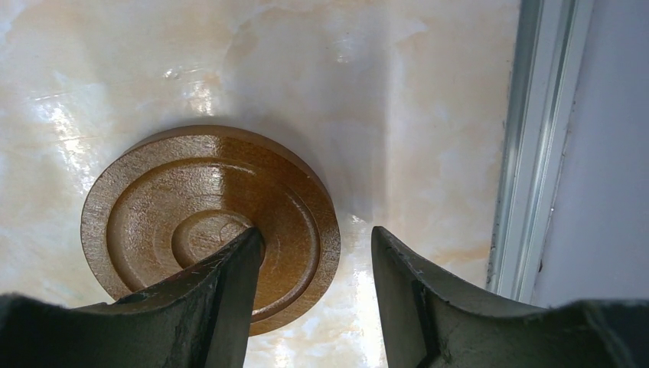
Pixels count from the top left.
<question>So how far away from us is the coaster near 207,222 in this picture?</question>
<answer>144 mm from the camera.</answer>
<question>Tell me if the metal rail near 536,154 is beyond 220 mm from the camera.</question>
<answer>No</answer>
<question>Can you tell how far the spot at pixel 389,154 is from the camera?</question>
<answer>It's roughly 144 mm from the lens.</answer>
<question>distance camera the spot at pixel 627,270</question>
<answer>Depth: 169 mm.</answer>
